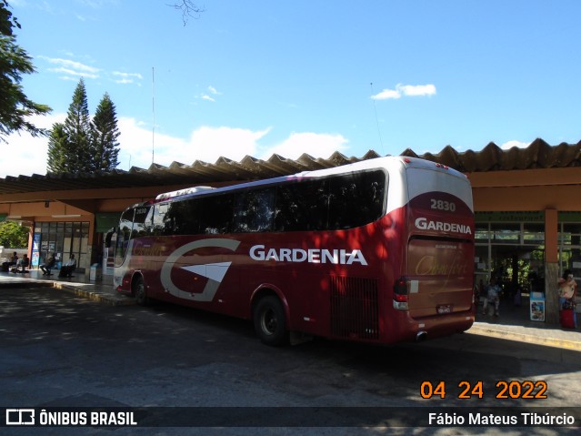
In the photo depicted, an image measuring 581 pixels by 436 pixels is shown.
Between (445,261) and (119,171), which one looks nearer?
(445,261)

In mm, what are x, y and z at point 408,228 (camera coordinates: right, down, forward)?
(1791, 152, 6190)

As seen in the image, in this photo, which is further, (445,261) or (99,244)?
(99,244)

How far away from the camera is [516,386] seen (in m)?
5.86

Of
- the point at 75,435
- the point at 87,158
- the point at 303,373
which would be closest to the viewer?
the point at 75,435

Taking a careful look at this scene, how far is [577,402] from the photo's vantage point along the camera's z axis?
17.5 ft

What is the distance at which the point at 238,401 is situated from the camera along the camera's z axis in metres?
4.96

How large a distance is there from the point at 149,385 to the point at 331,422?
8.35 ft

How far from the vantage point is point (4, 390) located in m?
5.14

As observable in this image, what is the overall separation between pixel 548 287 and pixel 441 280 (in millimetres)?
7066

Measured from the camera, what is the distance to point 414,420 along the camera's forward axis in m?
4.56

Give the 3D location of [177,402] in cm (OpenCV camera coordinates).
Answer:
(-134, 220, 486)

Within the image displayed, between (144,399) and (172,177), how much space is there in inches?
406

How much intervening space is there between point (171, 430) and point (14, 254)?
87.4 feet

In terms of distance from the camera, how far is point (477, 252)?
49.1ft

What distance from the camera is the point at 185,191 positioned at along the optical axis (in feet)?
37.1

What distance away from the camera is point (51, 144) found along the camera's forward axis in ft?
162

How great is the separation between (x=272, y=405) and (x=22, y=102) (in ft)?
50.8

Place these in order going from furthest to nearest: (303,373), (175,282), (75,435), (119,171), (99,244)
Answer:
(99,244) > (119,171) > (175,282) > (303,373) > (75,435)

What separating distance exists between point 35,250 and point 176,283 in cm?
2201

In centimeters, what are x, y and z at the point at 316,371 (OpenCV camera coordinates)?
(42, 243, 647)

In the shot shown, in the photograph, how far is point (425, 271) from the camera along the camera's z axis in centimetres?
647

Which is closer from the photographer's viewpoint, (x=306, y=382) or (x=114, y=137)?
(x=306, y=382)
